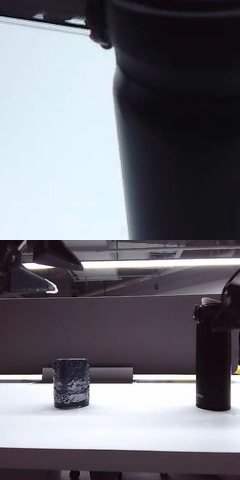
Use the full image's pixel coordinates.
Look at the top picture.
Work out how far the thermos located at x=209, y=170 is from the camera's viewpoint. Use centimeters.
Maybe 12.7 cm.
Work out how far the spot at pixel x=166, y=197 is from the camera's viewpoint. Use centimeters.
Maybe 13.9 cm.
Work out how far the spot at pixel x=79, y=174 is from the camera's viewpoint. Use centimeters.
Maybe 35.9 cm.
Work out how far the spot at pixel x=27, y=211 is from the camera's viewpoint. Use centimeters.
Maybe 33.2 cm.
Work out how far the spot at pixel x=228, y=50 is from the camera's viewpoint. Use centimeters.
Maybe 10.6 cm.
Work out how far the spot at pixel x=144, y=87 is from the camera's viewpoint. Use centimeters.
Maybe 12.3 cm.
